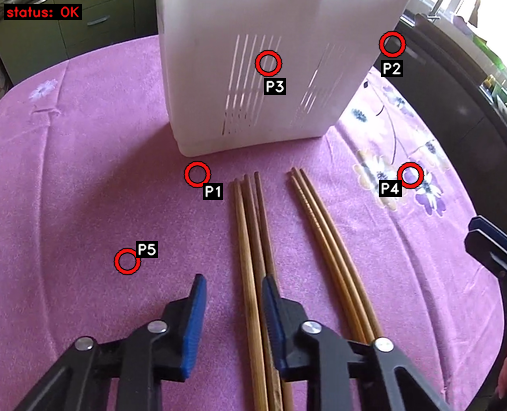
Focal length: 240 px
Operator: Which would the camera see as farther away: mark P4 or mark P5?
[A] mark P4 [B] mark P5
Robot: [A] mark P4
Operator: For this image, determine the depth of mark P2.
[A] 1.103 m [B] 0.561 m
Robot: [B] 0.561 m
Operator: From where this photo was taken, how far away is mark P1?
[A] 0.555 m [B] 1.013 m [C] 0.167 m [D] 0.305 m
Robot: [C] 0.167 m
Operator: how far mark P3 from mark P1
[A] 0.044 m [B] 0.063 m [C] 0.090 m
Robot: [C] 0.090 m
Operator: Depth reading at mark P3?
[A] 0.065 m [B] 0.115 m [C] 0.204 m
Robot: [B] 0.115 m
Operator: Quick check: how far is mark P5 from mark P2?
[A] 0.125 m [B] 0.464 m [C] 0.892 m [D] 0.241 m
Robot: [C] 0.892 m
